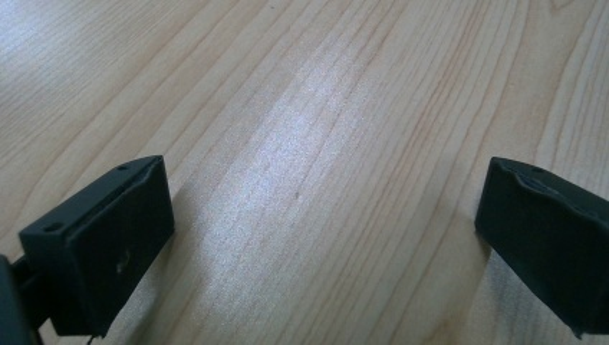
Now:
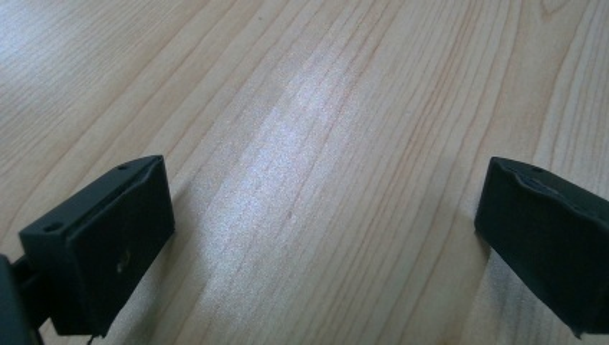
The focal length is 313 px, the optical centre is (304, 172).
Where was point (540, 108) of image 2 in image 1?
[546, 100]
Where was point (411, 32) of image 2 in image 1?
[420, 23]
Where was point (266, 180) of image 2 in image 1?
[274, 161]
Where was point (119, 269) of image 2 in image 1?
on the gripper
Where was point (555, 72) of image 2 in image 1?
[561, 65]
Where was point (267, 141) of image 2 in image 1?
[277, 124]
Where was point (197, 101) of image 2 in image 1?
[209, 84]
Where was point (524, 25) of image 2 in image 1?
[533, 19]
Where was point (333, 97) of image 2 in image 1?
[342, 84]
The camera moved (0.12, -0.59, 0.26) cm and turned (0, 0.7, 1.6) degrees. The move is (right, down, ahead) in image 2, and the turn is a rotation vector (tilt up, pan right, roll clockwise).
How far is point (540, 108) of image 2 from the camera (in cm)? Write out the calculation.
Same point in image 1: (546, 100)
Lens distortion: small
Corrected for the turn = (546, 100) rotated by (0, -0.7, -1.6) degrees = (538, 94)
Parallax in y = 94 − 108 = -14 px
Pixels from centre = 94 − 172 = -78 px
Depth = (focal length × move down − pixels from centre × move ahead) ÷ parallax = (313 × (-0.59) − (-78) × 0.26) ÷ (-14) = (-184.67 − (-20.28)) ÷ (-14) = -164.39 ÷ (-14) = 11.7 cm
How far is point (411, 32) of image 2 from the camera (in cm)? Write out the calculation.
Same point in image 1: (420, 23)
Lens distortion: small
Corrected for the turn = (420, 23) rotated by (0, -0.7, -1.6) degrees = (411, 21)
Parallax in y = 21 − 32 = -11 px
Pixels from centre = 21 − 172 = -151 px
Depth = (focal length × move down − pixels from centre × move ahead) ÷ parallax = (313 × (-0.59) − (-151) × 0.26) ÷ (-11) = (-184.67 − (-39.26)) ÷ (-11) = -145.41 ÷ (-11) = 13.2 cm
